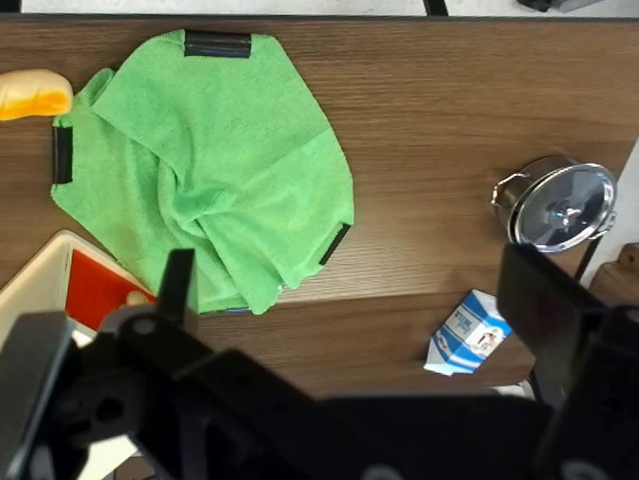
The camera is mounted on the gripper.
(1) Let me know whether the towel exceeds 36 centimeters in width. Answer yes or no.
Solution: no
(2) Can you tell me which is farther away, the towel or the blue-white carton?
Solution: blue-white carton
